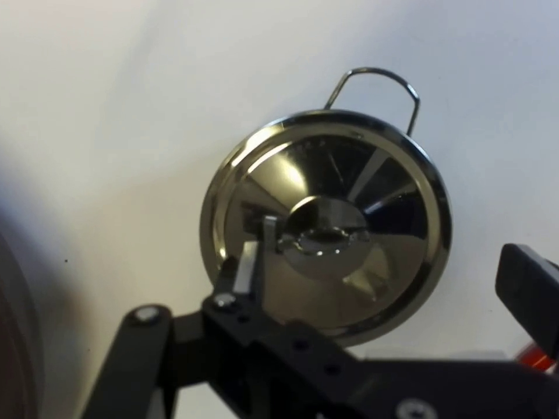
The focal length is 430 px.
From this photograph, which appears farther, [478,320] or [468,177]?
[478,320]

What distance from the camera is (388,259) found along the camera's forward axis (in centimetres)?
18.7

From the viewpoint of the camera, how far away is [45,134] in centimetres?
23.3

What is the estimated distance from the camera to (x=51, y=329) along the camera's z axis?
26.6cm

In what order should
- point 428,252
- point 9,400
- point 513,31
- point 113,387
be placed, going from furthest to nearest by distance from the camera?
point 9,400, point 513,31, point 428,252, point 113,387

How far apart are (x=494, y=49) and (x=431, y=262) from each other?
0.114 meters

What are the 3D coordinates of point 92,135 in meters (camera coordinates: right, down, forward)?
(-0.099, -0.039, 0.232)

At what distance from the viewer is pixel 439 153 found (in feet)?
0.740

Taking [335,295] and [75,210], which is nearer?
[335,295]

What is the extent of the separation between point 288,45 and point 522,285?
152 mm

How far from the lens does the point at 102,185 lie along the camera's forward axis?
0.239m

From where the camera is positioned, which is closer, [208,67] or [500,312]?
[208,67]

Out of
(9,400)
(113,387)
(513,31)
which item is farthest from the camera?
(9,400)

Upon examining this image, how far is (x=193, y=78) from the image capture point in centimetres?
22.1

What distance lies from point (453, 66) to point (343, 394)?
19.0 cm

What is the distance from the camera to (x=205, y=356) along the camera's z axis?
0.377 feet

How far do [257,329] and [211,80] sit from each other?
0.154 m

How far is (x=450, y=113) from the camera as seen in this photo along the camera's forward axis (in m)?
0.220

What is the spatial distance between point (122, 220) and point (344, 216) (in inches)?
5.17

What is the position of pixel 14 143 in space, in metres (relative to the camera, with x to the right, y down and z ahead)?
(-0.141, -0.035, 0.235)

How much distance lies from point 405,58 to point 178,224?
150 mm

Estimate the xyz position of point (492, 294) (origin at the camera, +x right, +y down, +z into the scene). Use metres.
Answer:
(0.125, 0.050, 0.246)

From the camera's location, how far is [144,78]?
0.222m
